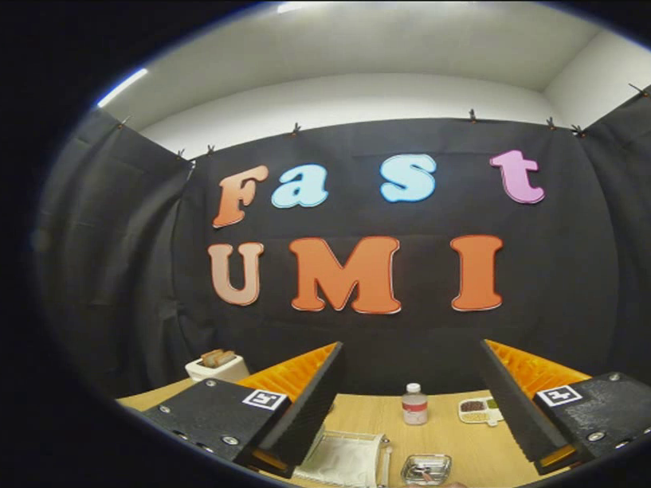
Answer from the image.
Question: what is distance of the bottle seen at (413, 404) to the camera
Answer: about 0.519 m

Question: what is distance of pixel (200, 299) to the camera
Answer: about 1.032 m

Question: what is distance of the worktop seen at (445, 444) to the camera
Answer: about 0.402 m

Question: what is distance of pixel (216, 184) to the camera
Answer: about 1.106 m

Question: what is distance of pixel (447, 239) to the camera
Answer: about 0.749 m

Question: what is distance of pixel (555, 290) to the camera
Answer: about 0.596 m

